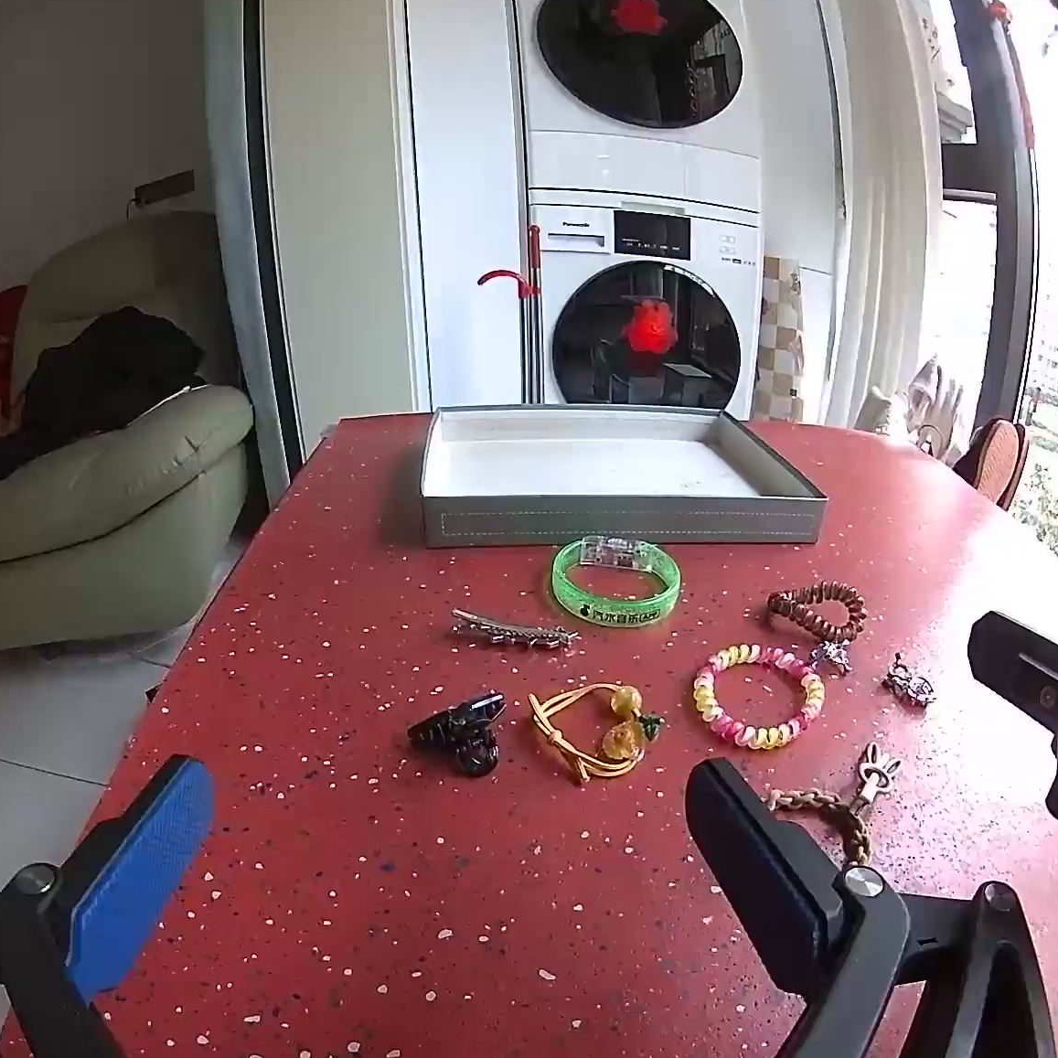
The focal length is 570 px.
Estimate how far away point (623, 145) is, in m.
0.946
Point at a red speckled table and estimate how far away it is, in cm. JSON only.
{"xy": [443, 933], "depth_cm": 16.3}
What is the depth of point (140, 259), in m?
1.180
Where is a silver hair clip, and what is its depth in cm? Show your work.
Location: (512, 630)
Opposite edges: (454, 623), (571, 643)
Size in the image = √((571 - 454)² + (643 - 623)²) = 119 px
Physical size ≈ 6.1 cm
Depth = focal length × physical size / size in the image = 570 × 6.1 / 119 = 29.2 cm
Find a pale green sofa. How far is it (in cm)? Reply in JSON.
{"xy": [95, 486], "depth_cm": 84.0}
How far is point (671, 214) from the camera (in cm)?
102.9
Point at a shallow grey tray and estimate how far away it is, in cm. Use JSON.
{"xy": [624, 522], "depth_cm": 34.7}
